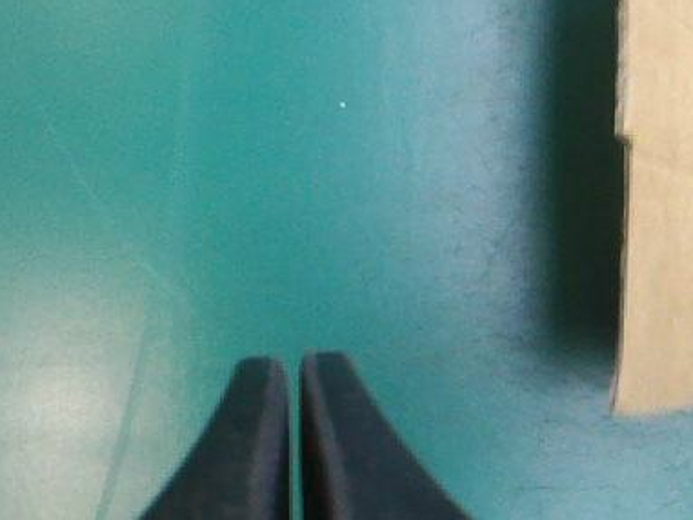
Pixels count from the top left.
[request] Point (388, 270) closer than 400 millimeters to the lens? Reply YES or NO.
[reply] YES.
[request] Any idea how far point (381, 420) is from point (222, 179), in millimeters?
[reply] Around 204 millimeters, point to point.
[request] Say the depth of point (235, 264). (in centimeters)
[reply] 29.2 centimeters.
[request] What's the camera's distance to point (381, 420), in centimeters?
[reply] 9.9 centimeters.
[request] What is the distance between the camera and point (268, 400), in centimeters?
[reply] Close to 10.3 centimeters.
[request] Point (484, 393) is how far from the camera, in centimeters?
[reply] Its depth is about 28.3 centimeters.
